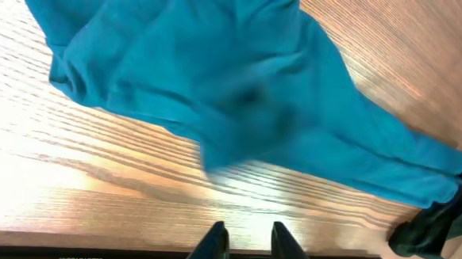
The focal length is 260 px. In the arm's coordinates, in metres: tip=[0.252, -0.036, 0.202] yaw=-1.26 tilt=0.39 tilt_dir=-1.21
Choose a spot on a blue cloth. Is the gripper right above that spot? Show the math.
Blue cloth: pixel (234, 94)
Spot straight below the gripper: (176, 96)
Gap right in the image ≈ 0.066 m
Gap up in the image ≈ -0.004 m
Image right, in the arm's axes = (cos(yaw), sin(yaw)) = (cos(-1.26), sin(-1.26)) = (0.306, -0.952)
Image up, in the arm's axes = (-sin(yaw), cos(yaw)) = (0.952, 0.306)
Move = gap right * image right + gap up * image up = 0.066 * (0.306, -0.952) + (-0.004) * (0.952, 0.306) = (0.016, -0.064) m
New position = tip + move = (0.252, -0.036) + (0.016, -0.064) = (0.268, -0.100) m
Length of the move = sqrt(0.016^2 + (-0.064)^2) = 0.066 m
Lined up (within 0.02 m)? 0.066 >= 0.02, so no
